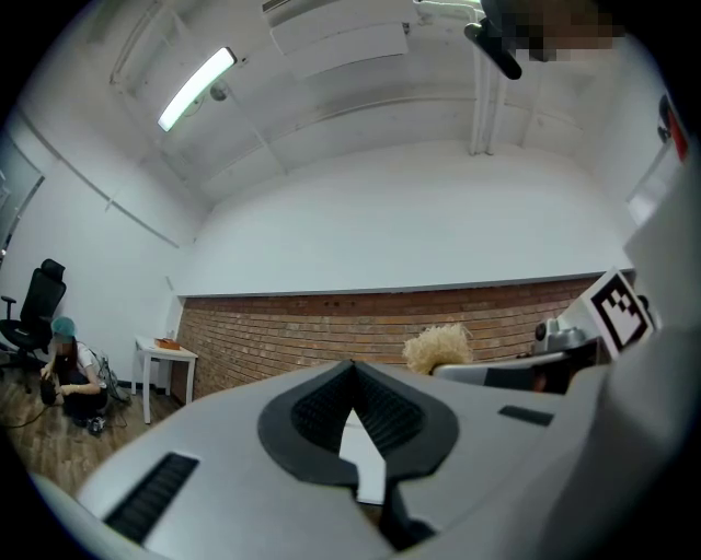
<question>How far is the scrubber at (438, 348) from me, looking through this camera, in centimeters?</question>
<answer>About 11.6cm.</answer>
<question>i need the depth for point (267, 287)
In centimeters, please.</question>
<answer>About 122.6cm.</answer>
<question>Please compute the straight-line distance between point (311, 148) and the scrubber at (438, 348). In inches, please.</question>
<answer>About 91.6in.</answer>
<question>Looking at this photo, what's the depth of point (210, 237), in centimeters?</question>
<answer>About 193.3cm.</answer>
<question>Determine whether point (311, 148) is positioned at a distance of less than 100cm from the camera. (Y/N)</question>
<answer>N.</answer>
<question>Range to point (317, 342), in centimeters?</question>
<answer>About 108.5cm.</answer>
